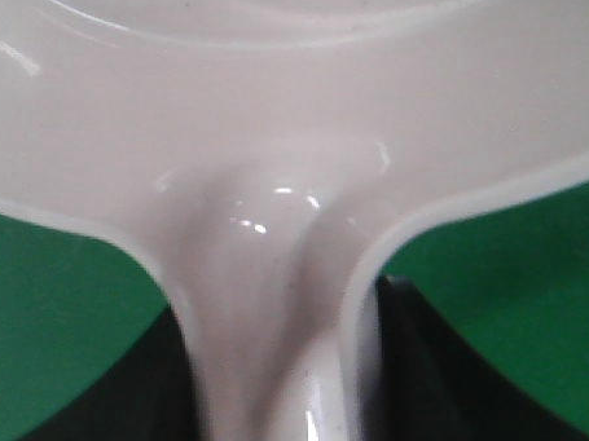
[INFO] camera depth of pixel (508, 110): 11 cm
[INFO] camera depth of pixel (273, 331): 10 cm
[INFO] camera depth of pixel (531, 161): 12 cm
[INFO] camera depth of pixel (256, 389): 10 cm
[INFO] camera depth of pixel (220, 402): 10 cm
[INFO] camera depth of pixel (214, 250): 11 cm
